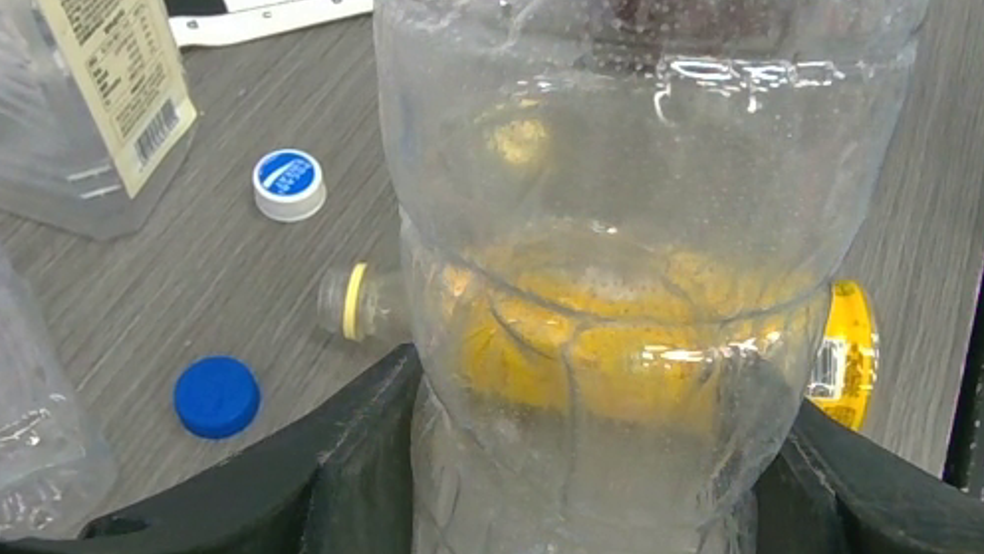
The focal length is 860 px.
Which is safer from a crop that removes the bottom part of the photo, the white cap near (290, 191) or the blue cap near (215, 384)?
the white cap
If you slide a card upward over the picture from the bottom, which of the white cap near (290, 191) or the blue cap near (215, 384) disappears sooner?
the blue cap
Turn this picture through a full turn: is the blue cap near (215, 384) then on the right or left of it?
left
